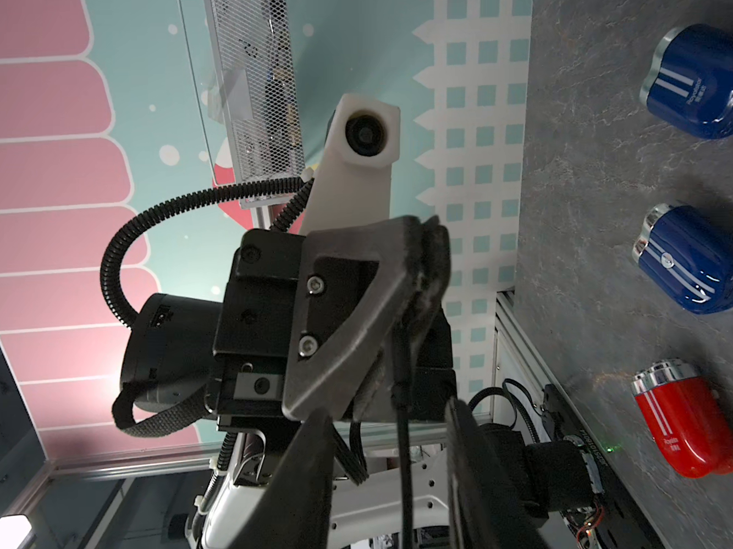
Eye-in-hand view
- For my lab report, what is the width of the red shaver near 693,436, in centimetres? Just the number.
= 4.8
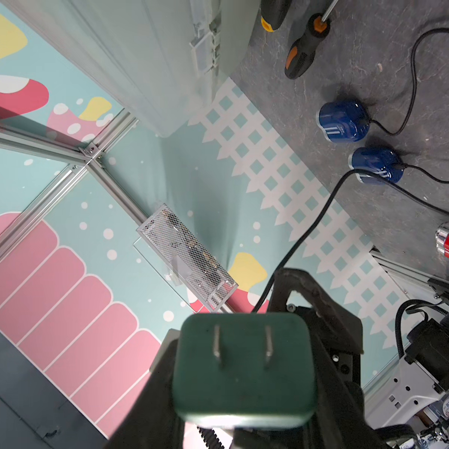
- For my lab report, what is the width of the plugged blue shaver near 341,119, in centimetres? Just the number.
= 6.5
